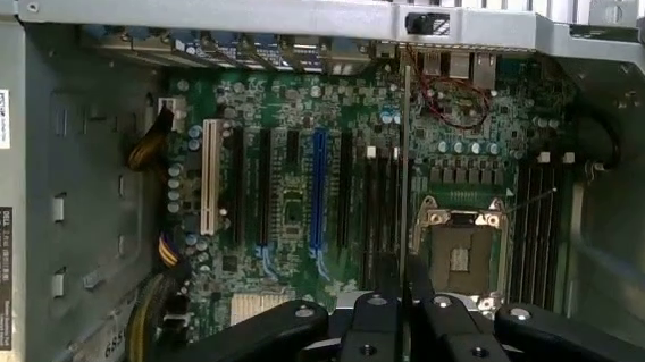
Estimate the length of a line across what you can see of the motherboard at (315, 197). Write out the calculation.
True size ≈ 27.6 cm
Endpoints: (166, 206), (516, 187)
Size in pixels = √((516 − 166)² + (206 − 187)²) = 351 px
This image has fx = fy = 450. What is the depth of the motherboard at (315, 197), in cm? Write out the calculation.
Distance from the camera = focal length × true size / size in pixels = 450 × 27.6 / 351 = 35.4 cm
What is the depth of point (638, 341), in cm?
28.5
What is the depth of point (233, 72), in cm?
34.3
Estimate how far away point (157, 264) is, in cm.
34.8
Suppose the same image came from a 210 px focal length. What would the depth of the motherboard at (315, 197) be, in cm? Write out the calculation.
Distance from the camera = focal length × true size / size in pixels = 210 × 27.6 / 351 = 16.5 cm
